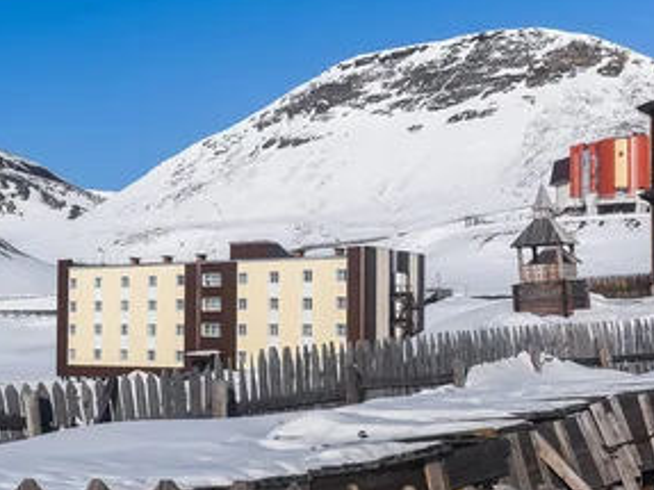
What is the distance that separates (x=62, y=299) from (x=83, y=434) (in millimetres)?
31479

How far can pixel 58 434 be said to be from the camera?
37.6 ft

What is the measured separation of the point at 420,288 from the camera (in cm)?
3964

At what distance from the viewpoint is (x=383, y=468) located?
908cm

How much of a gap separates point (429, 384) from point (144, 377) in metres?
5.29

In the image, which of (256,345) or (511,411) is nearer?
(511,411)

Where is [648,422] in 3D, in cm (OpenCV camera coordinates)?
(366, 202, 1403)

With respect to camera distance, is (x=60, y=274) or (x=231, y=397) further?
(x=60, y=274)

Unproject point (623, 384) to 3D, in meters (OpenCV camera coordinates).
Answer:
(3.80, 1.78, 15.74)

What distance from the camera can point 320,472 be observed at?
28.5 ft

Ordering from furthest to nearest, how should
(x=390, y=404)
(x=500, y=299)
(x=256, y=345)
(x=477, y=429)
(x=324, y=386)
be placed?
1. (x=500, y=299)
2. (x=256, y=345)
3. (x=324, y=386)
4. (x=390, y=404)
5. (x=477, y=429)

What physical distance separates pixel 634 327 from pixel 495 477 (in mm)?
13320

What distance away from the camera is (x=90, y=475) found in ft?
27.1

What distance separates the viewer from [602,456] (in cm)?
1251

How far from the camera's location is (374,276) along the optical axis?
123 feet

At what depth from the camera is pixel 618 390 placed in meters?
14.4

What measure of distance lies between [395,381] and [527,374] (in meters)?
2.04

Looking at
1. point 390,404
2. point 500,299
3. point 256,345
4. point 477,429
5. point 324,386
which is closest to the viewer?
point 477,429

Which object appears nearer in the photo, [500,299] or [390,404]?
[390,404]

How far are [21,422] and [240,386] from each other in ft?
9.52

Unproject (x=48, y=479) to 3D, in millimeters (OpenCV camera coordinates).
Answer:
(-1842, 1552, 7912)

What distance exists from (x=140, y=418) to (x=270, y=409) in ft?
5.93

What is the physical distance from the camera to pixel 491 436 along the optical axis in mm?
10520
